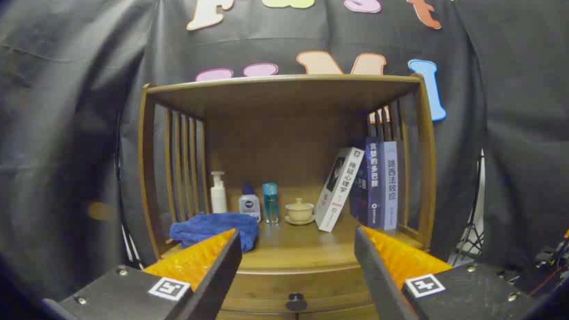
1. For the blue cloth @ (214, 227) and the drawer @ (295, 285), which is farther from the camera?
I'd go with the blue cloth.
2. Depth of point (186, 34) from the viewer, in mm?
Somewhere near 801 millimeters.
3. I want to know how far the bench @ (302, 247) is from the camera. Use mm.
I'd estimate 460 millimeters.
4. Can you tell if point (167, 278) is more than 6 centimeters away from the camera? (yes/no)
Yes.
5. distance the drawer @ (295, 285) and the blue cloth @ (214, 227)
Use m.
The distance is about 0.213 meters.
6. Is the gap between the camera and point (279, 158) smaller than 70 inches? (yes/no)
Yes.
